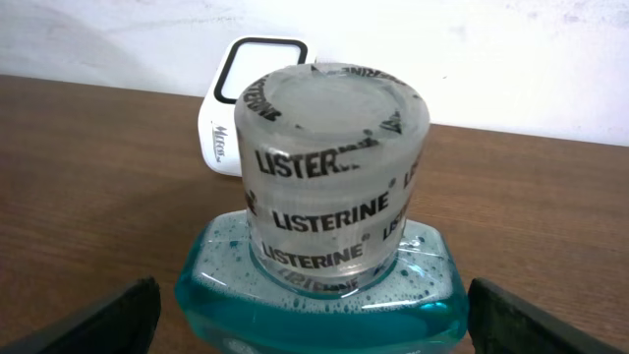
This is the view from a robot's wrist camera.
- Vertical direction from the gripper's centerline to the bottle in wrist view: up
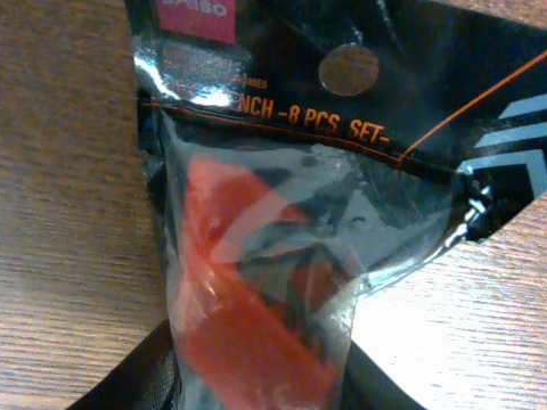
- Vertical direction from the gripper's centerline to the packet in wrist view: up
